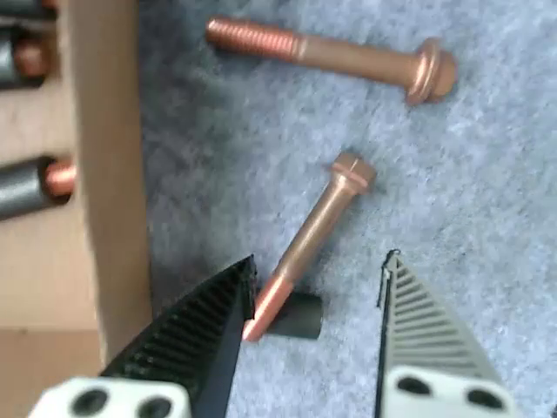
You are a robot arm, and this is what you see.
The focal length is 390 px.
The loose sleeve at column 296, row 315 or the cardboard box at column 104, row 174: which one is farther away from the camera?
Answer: the loose sleeve
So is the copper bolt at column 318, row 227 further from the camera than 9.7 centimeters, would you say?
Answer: yep
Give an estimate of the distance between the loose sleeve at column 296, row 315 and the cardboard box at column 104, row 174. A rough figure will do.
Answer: 9 centimeters
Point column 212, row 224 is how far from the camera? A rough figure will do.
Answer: 15 centimeters
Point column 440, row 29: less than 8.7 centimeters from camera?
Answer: nope
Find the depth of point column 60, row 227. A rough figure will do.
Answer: 15 centimeters
